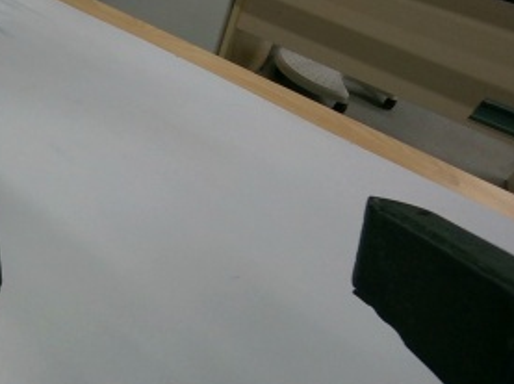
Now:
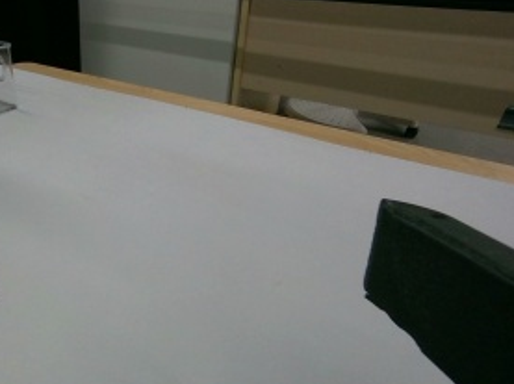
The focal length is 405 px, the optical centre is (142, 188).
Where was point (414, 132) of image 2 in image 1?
[392, 104]
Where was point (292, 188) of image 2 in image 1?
[269, 171]
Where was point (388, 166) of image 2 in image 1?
[366, 161]
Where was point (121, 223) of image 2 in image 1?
[92, 186]
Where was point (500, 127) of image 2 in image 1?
[471, 117]
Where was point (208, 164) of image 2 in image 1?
[191, 129]
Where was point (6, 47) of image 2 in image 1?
out of view
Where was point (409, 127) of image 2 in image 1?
[388, 98]
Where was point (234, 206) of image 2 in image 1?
[209, 184]
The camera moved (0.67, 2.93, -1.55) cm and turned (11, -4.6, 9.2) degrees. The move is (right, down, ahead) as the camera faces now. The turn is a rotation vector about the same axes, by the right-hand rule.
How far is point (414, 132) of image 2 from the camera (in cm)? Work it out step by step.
Same point in image 1: (392, 104)
Lens distortion: small
Corrected for the turn = (392, 104) rotated by (-11, 4.6, -9.2) degrees = (419, 138)
Disparity in y = 138 - 132 = 6 px, too small to triangulate
Estimated depth ≈ 186.7 cm
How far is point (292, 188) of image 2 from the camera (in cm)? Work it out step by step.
Same point in image 1: (269, 171)
Lens distortion: small
Corrected for the turn = (269, 171) rotated by (-11, 4.6, -9.2) degrees = (308, 226)
Disparity in y = 226 - 188 = 38 px
Pixels from centre = 226 - 188 = 38 px
Depth = (focal length × move down - pixels from centre × move ahead) / disparity = (405 × 2.93 - 38 × (-1.55)) / 38 = (1186.65 - (-58.9)) / 38 = 1245.55 / 38 = 32.8 cm
